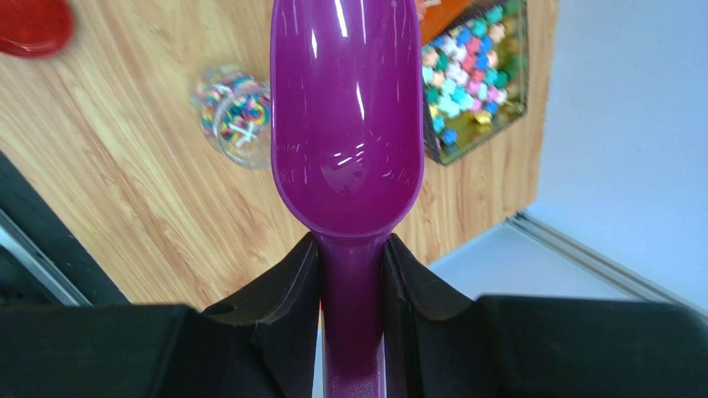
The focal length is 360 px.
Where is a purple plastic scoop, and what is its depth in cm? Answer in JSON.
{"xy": [345, 42], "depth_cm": 11.1}
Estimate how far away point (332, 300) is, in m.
0.121
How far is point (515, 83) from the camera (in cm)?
53.3
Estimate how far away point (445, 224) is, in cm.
63.7
